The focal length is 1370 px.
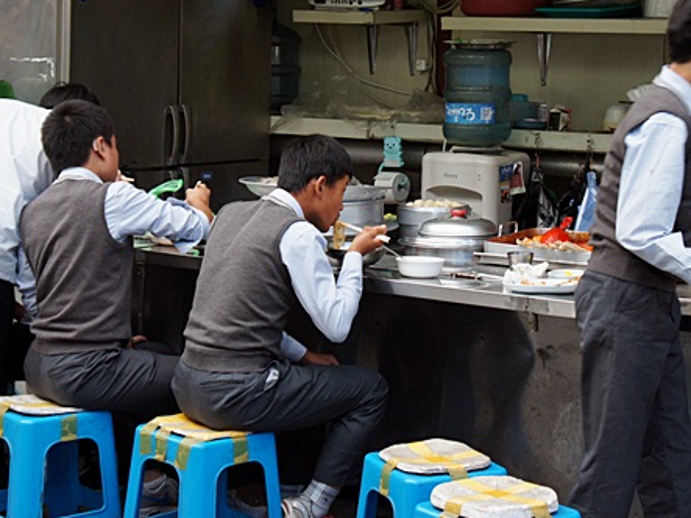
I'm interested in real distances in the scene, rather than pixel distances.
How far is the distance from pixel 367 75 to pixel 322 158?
4029 mm

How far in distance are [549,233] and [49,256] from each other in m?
1.71

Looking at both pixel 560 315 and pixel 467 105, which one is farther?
pixel 467 105

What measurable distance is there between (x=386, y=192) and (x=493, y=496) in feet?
7.04

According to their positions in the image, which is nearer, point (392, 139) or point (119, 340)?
point (119, 340)

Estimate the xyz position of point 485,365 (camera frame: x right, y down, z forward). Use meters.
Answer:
(0.47, 0.36, 4.62)

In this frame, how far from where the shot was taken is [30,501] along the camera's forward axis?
13.9 feet

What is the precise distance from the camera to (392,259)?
472 centimetres

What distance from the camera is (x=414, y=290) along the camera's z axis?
430cm

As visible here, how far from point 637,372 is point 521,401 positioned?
1086 mm

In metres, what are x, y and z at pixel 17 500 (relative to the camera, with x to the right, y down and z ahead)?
(-1.00, 0.74, 4.25)

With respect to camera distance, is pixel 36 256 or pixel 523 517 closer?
pixel 523 517

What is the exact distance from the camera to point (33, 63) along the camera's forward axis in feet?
22.5

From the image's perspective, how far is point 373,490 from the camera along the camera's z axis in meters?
3.85

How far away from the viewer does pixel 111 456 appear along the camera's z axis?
14.4 ft

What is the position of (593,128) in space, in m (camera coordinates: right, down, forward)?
(1.35, -0.71, 7.38)

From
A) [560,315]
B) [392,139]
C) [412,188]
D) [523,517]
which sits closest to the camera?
[523,517]

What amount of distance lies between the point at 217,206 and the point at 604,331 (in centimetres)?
475

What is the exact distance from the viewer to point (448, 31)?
7716 millimetres

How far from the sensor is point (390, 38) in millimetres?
8017

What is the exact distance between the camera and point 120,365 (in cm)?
434

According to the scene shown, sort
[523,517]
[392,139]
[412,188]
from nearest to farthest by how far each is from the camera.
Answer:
[523,517], [392,139], [412,188]

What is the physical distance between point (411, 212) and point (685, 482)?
1.57m
